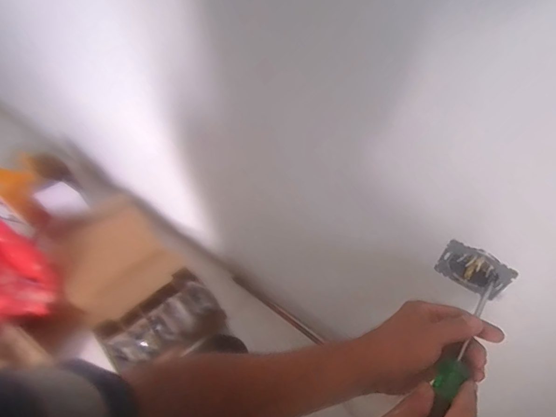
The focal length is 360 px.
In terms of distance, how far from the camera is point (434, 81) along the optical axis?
0.718 meters

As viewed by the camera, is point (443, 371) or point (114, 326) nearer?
point (443, 371)

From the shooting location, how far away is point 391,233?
796mm

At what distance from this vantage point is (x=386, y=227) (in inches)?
31.23

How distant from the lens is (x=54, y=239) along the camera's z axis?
0.996 m

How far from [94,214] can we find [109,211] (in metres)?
0.043

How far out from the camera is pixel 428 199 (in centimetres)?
78.9

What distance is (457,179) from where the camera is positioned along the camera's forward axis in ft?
2.599

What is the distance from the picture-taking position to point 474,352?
36.0 cm

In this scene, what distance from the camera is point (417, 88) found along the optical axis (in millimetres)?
694

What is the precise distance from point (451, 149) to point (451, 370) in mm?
531

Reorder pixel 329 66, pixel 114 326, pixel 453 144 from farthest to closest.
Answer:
pixel 114 326, pixel 453 144, pixel 329 66

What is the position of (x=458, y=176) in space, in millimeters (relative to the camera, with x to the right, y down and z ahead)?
(395, -71, 790)

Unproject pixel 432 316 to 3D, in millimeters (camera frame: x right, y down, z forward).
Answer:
(162, 113, 379)

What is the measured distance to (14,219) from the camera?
1.083 m

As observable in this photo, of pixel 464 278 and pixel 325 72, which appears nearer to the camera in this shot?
pixel 464 278

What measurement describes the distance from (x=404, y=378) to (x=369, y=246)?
0.469 metres

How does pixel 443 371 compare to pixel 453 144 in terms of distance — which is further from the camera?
pixel 453 144

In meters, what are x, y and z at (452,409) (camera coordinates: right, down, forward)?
(0.149, 0.171, 0.309)

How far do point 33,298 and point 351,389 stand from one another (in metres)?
0.823

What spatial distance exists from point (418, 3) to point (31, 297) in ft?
3.327

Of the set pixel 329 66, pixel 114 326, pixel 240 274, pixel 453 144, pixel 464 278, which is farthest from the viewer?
pixel 240 274

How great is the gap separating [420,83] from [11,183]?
3.723ft
